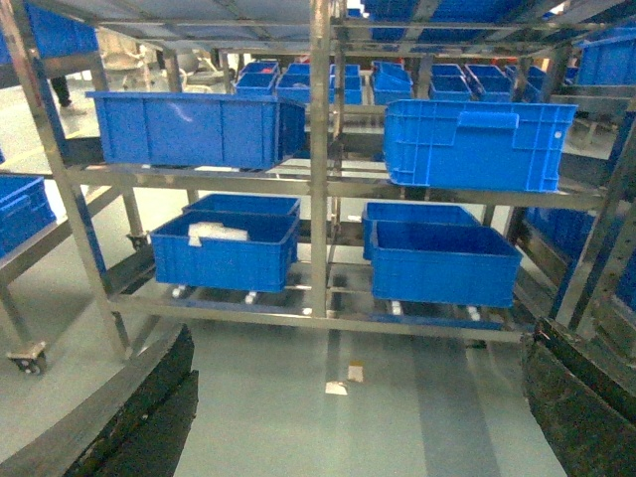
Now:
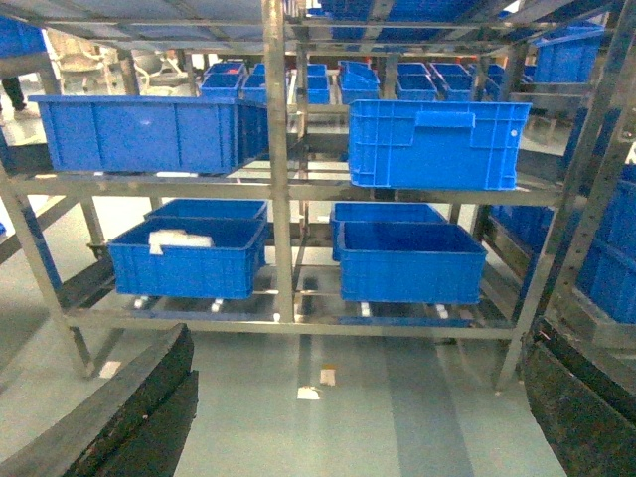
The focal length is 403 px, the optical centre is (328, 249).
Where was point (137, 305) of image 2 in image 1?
[175, 294]
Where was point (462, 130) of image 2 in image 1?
[505, 131]
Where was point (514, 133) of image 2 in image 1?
[558, 135]
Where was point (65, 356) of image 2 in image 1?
[105, 340]
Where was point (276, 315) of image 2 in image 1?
[307, 309]
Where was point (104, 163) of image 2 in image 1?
[152, 156]
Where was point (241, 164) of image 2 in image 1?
[280, 161]
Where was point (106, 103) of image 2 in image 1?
[156, 99]
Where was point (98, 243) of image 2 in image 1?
[137, 234]
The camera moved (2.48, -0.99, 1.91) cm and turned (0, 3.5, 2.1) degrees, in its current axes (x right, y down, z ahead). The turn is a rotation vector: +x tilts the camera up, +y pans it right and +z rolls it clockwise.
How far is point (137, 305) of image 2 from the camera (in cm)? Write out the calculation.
Match in image 1: (175, 294)
Lens distortion: small
With the camera's turn undone = (175, 294) rotated by (0, -3.5, -2.1) degrees = (148, 301)
Parallax in x = 148 - 137 = 11 px
Pixels from centre = 148 - 328 = -180 px
Depth = (focal length * move right - pixels from centre * move ahead) / parallax = (403 * 2.48 - (-180) * 1.91) / 11 = (999.44 - (-343.8)) / 11 = 1343.24 / 11 = 122.1 cm
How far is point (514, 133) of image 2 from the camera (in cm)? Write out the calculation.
Match in image 1: (558, 135)
Lens distortion: small
With the camera's turn undone = (558, 135) rotated by (0, -3.5, -2.1) degrees = (522, 131)
Parallax in x = 522 - 514 = 8 px, too small to triangulate
Depth by eye: about 75.7 cm
